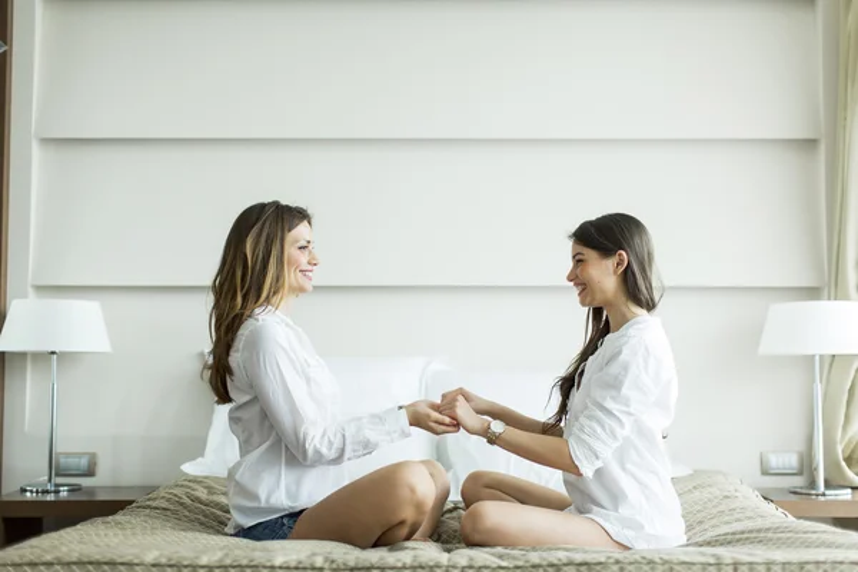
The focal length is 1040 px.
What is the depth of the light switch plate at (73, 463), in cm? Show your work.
Endpoints: (55, 464), (96, 464)
Actual size ≈ 14.8 cm
Size in pixels = 96 − 55 = 41 px
Depth = focal length × actual size ÷ size in pixels = 1040 × 14.8 ÷ 41 = 375.4 cm
